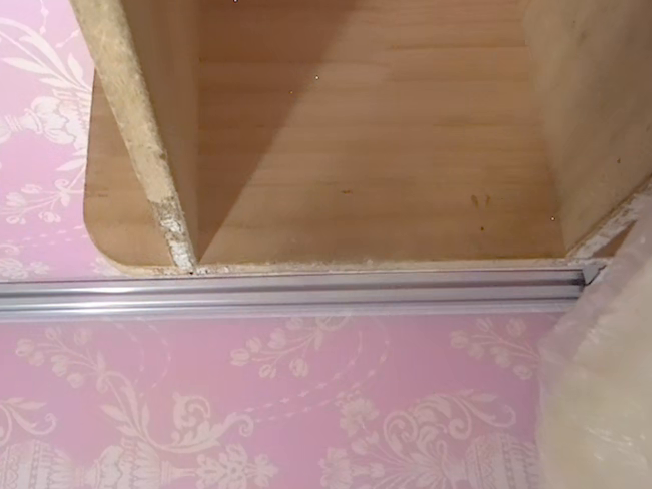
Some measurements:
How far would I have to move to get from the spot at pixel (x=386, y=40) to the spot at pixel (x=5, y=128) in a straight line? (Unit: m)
Around 0.366 m
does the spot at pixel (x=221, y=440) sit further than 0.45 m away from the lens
Yes
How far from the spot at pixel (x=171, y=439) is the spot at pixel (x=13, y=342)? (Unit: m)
Around 0.244 m
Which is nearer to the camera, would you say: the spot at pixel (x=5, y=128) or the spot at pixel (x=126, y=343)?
The spot at pixel (x=5, y=128)
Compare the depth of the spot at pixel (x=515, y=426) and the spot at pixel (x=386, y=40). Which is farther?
The spot at pixel (x=515, y=426)
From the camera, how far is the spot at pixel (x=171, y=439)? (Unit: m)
Around 0.802 m
